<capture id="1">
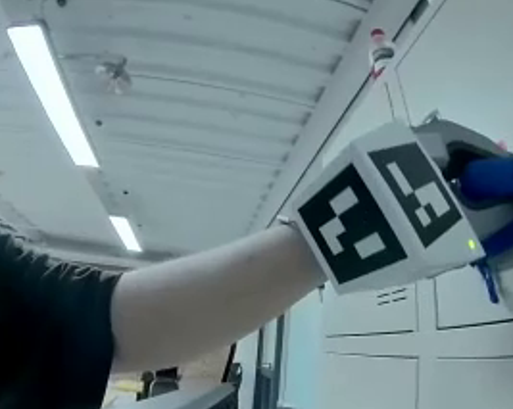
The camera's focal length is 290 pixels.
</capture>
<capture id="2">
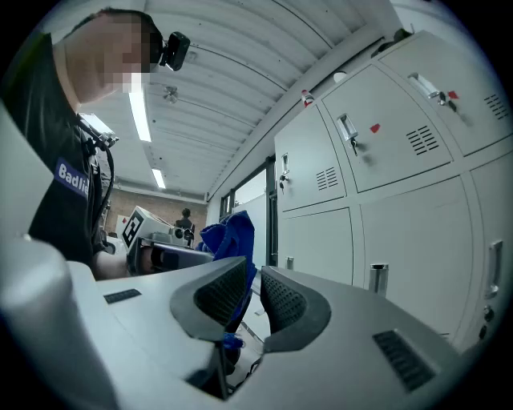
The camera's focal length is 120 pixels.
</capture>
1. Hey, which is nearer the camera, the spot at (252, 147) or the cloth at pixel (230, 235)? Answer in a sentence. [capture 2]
The nearer one is the cloth at pixel (230, 235).
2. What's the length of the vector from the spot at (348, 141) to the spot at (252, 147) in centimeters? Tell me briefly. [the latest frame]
approx 174.4 cm
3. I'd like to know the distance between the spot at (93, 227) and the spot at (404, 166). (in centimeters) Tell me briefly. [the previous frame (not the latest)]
roughly 444.6 cm
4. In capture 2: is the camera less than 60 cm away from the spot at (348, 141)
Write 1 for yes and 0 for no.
1
